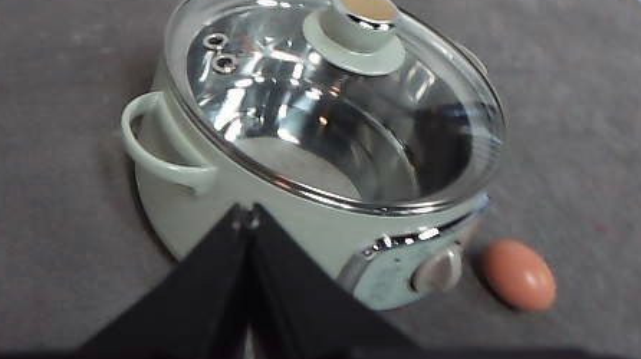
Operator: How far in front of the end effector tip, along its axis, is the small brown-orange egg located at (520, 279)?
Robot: 29 centimeters.
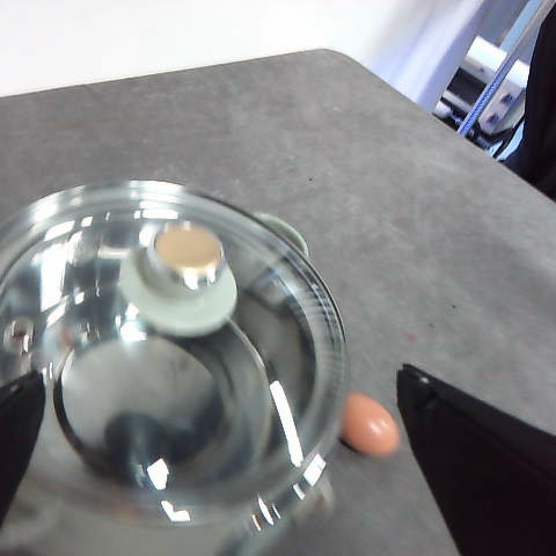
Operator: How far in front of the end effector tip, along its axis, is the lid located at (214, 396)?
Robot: 25 centimeters.
